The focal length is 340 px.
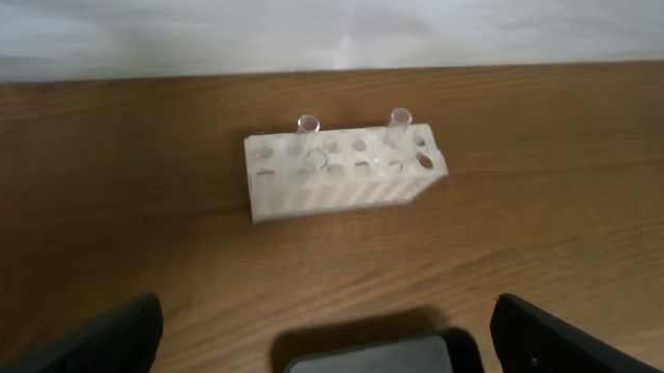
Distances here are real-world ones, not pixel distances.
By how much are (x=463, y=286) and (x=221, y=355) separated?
0.26 meters

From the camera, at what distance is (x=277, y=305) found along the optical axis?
33.3 centimetres

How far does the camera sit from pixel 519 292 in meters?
0.39

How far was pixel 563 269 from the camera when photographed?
1.333 ft

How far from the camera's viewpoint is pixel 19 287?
297 mm

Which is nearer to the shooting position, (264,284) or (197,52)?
(264,284)

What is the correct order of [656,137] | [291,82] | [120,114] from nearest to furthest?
[120,114], [291,82], [656,137]

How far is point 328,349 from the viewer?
12.88 inches

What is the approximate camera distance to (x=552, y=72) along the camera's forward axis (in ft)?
1.73

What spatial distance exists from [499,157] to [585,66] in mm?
258

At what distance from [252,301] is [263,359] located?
54mm

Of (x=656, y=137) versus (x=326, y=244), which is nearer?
(x=326, y=244)

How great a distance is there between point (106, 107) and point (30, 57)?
80mm

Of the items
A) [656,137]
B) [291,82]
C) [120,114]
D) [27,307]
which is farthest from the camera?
[656,137]

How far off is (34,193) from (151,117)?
13.5 cm

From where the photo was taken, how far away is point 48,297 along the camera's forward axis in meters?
0.30

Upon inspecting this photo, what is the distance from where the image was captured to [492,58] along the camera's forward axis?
49.4cm

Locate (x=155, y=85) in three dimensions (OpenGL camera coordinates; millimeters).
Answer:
(-207, 119, -394)

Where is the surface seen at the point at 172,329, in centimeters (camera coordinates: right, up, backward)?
(-14.8, -13.3, -31.0)

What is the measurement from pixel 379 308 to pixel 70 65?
1.388 ft

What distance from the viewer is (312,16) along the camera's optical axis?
0.37 meters

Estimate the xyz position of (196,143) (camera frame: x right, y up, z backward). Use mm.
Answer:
(-152, 49, -379)

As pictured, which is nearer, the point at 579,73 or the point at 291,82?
the point at 291,82
